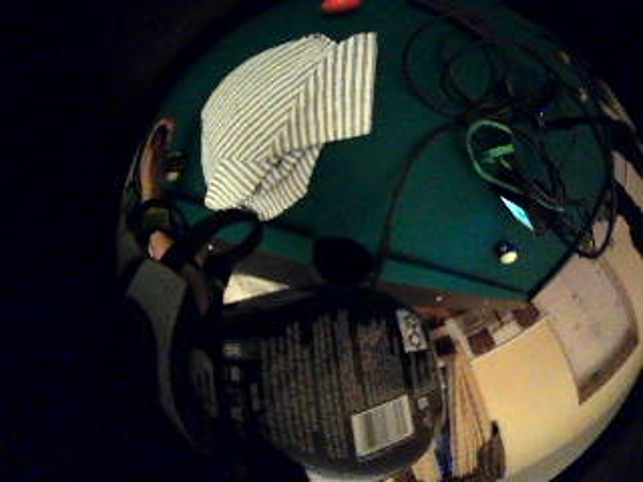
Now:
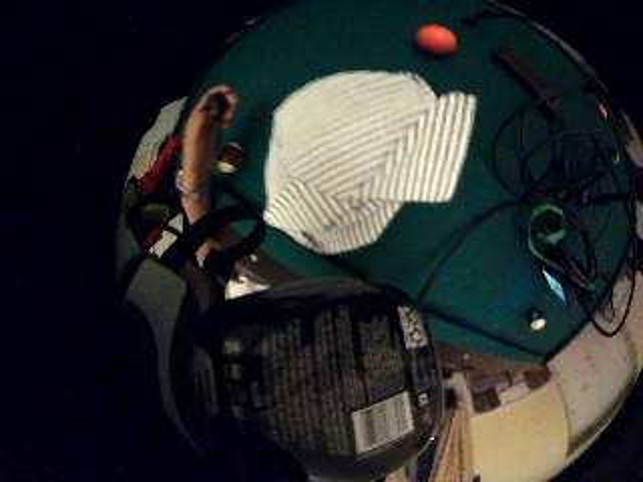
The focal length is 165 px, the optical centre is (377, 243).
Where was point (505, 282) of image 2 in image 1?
[461, 214]
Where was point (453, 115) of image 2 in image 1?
[353, 53]
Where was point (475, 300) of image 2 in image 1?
[431, 237]
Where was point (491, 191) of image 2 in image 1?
[418, 117]
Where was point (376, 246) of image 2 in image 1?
[310, 196]
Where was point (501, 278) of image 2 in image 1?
[455, 209]
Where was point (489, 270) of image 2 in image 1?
[438, 202]
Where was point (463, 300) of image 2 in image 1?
[417, 238]
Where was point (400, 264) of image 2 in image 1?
[337, 210]
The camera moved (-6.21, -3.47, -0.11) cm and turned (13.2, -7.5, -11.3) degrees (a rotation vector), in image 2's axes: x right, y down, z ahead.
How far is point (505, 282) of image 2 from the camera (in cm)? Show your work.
Match in image 1: (461, 214)
Lens distortion: too large to triangulate
Depth by eye ≈ 25.4 cm
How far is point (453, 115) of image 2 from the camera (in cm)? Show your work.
Match in image 1: (353, 53)
Lens distortion: too large to triangulate
Depth by eye ≈ 14.8 cm
